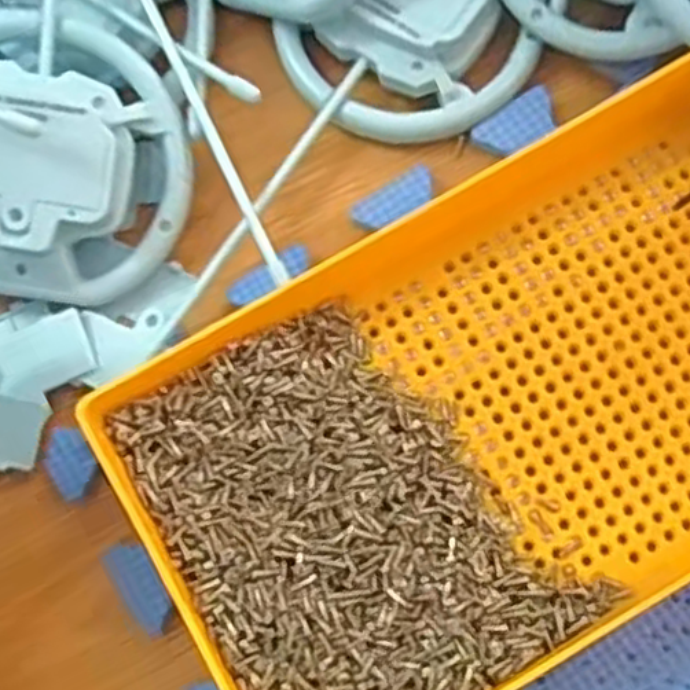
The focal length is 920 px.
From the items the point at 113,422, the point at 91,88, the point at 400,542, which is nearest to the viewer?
the point at 400,542

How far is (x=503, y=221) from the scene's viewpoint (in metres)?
0.33

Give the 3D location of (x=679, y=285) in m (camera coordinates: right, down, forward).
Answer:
(0.118, -0.021, 0.317)

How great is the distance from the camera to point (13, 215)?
1.100 ft

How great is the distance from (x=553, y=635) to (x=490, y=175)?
6.53 inches

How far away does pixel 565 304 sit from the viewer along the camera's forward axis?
32.0cm

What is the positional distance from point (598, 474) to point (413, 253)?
0.10 metres

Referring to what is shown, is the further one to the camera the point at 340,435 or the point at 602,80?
the point at 602,80

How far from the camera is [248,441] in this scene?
12.00 inches

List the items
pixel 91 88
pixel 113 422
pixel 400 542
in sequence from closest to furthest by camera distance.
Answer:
pixel 400 542, pixel 113 422, pixel 91 88

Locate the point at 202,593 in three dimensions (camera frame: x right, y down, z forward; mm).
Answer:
(-44, 77, 286)

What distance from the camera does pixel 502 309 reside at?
32.3 cm

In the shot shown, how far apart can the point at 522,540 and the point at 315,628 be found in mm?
74

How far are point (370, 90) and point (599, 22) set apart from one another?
0.09m

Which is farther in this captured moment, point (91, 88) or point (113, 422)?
point (91, 88)

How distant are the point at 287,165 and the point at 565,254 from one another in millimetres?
110

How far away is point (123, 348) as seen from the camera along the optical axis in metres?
0.35

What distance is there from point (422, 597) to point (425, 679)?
0.03 meters

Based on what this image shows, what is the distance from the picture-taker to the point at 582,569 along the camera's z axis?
0.960ft

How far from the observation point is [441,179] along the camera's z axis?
1.182 feet

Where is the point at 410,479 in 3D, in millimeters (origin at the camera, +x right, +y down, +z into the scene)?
(21, 44, 298)

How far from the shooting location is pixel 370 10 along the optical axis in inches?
13.91

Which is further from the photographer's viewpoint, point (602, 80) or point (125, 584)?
point (602, 80)
